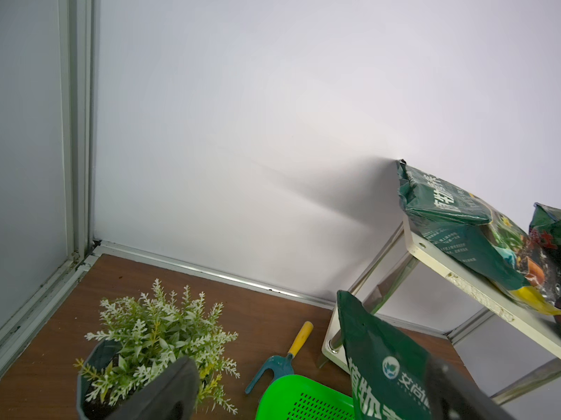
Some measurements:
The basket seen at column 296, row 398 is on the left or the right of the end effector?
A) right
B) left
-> B
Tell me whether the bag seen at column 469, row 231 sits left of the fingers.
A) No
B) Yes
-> A
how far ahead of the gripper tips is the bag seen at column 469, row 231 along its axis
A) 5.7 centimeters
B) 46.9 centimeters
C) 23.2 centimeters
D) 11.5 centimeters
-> C
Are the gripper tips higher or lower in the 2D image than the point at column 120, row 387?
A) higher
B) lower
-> A
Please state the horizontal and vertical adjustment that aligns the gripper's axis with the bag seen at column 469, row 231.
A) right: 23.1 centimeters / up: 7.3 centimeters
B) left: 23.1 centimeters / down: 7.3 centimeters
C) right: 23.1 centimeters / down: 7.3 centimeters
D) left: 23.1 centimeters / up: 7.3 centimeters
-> C
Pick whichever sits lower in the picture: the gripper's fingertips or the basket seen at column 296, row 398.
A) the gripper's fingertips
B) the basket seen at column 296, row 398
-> B
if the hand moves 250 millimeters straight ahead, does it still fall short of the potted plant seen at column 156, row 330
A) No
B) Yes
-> A
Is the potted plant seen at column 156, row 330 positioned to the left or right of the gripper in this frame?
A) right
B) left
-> B
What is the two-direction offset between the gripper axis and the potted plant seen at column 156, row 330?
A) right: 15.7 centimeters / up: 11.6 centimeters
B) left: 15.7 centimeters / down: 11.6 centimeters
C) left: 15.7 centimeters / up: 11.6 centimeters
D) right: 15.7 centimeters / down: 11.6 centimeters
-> B
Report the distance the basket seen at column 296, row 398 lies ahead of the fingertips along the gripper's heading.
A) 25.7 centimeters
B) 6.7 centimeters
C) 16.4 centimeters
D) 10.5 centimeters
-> C
